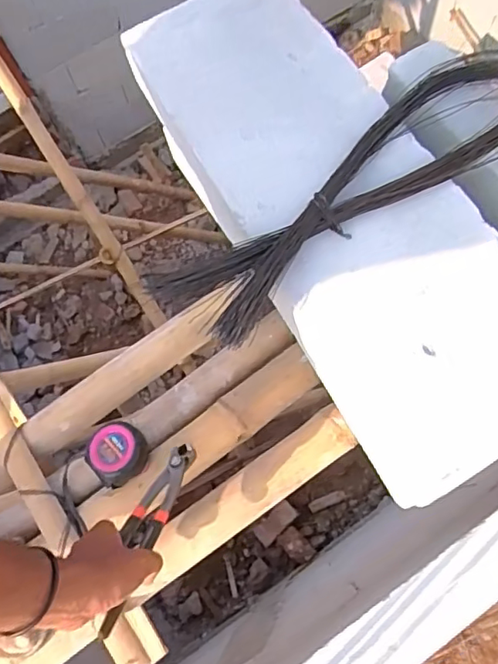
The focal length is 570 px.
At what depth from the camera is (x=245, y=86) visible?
0.63m

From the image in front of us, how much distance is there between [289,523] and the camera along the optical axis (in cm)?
265.6

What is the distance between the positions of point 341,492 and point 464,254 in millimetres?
2386

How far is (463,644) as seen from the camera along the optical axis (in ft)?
7.74

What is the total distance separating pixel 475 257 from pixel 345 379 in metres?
0.17

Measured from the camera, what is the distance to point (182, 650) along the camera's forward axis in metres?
2.55

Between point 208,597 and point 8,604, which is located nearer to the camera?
point 8,604

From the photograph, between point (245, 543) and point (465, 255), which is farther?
point (245, 543)

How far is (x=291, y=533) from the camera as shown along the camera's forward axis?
2.61m

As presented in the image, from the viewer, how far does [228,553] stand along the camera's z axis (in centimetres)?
269.2

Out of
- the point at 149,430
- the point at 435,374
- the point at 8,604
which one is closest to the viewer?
the point at 8,604

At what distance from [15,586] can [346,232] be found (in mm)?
411

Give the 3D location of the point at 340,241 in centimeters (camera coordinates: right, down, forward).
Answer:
(8.9, -8.8, 55.0)

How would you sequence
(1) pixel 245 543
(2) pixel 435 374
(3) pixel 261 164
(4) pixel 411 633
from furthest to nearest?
1. (1) pixel 245 543
2. (4) pixel 411 633
3. (3) pixel 261 164
4. (2) pixel 435 374

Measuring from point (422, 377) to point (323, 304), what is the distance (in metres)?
0.11

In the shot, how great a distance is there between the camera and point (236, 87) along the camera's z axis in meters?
0.63

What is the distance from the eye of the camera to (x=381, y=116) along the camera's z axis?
1.897ft

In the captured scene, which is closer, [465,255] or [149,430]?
[465,255]

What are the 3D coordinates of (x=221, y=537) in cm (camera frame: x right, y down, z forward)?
(-3.3, 25.1, 69.7)

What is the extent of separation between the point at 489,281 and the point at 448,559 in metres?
0.37

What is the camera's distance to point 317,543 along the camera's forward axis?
103.99 inches

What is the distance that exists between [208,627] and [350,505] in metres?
0.85

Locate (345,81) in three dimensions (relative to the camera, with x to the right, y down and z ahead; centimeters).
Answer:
(10.4, -27.0, 61.4)
